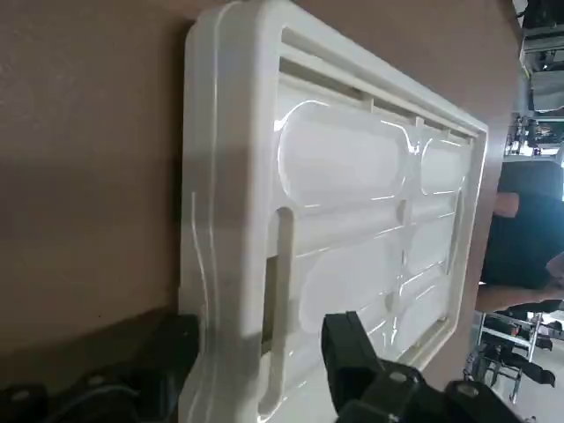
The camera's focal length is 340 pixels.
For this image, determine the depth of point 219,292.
Roughly 14.5 centimeters
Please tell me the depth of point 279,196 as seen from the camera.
Roughly 16.5 centimeters
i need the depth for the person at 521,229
Roughly 116.8 centimeters
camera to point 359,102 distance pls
Roughly 21.2 centimeters
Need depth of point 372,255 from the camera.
Roughly 26.0 centimeters
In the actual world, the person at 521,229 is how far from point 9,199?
Roughly 139.4 centimeters
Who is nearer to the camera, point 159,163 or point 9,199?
Point 9,199
